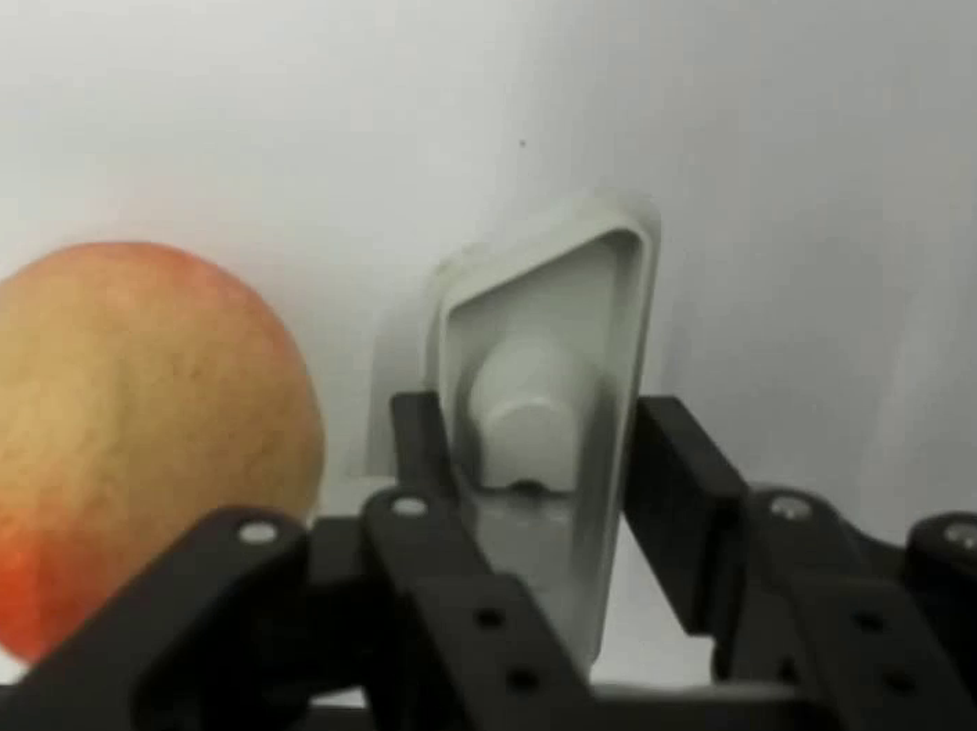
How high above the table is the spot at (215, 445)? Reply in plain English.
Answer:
Relative to the table, the height of the spot at (215, 445) is 6 centimeters.
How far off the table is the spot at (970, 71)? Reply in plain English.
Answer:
The spot at (970, 71) is 0 centimeters above the table.
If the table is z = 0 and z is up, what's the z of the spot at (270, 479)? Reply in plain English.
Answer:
Relative to the table, the height of the spot at (270, 479) is 5 centimeters.
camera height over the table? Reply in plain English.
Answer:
The lens's height over the table is 19 centimeters.
